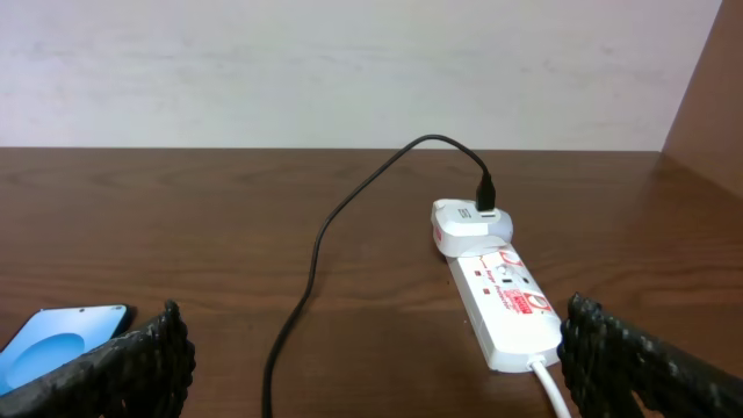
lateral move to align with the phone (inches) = left 9.3
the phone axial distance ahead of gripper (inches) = 5.8
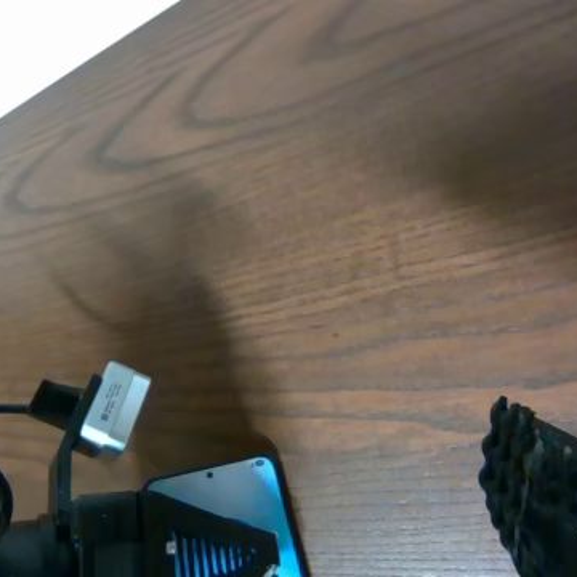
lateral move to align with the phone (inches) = right 0.3
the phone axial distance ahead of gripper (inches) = 5.4
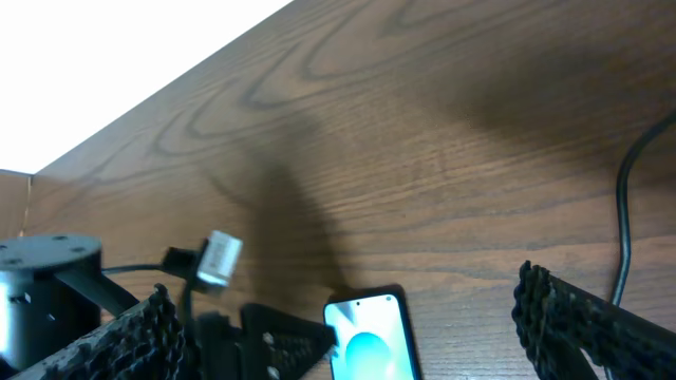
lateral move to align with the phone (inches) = right 0.9
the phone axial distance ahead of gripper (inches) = 5.6
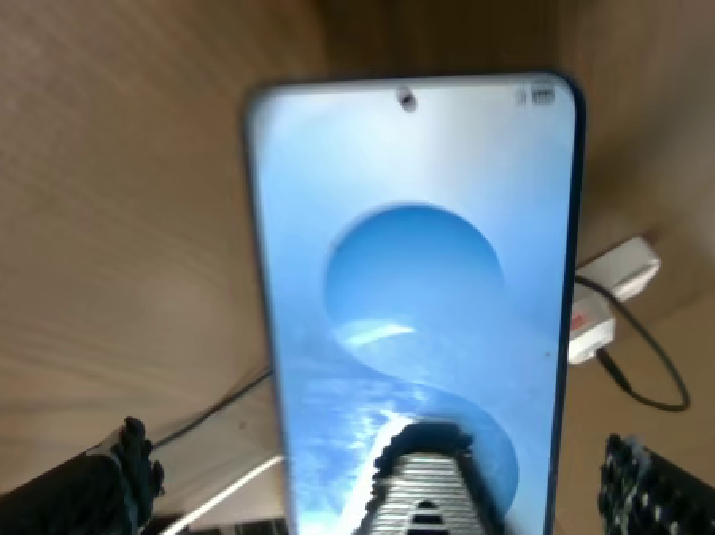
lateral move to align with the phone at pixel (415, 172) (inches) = right 0.3
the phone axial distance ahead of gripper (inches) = 1.8
